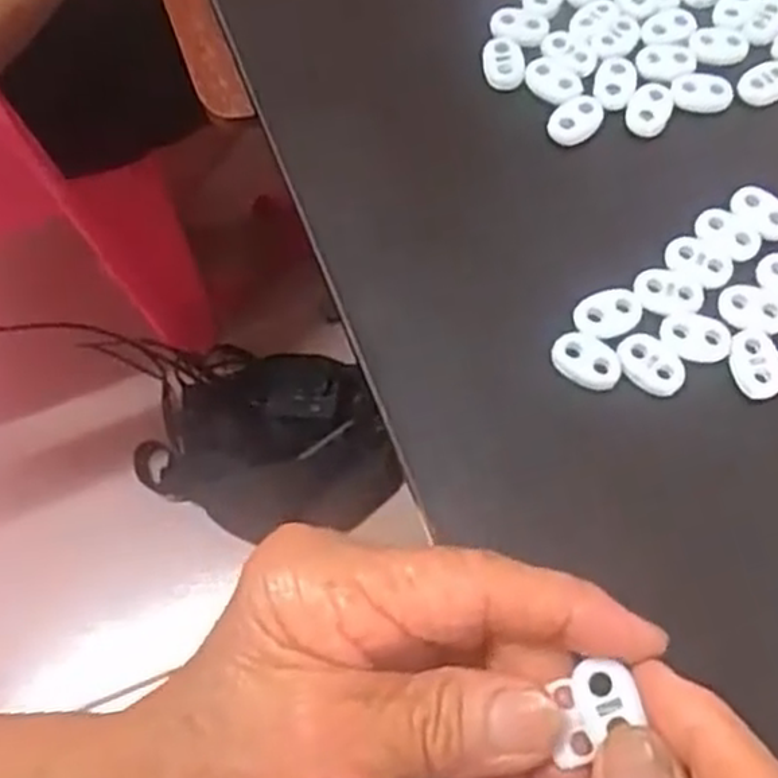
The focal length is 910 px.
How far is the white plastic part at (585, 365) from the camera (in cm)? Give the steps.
Endpoints: (553, 344), (620, 377)
Physical size ≈ 2.4 cm
Apparent size = sqrt((620 - 553)^2 + (377 - 344)^2) = 75 px
Depth = focal length * physical size / apparent size = 910 * 2.4 / 75 = 29.1 cm
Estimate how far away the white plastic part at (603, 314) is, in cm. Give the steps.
Endpoints: (572, 313), (642, 313)
Physical size ≈ 2.3 cm
Apparent size = 642 - 572 = 70 px
Depth = focal length * physical size / apparent size = 910 * 2.3 / 70 = 29.9 cm
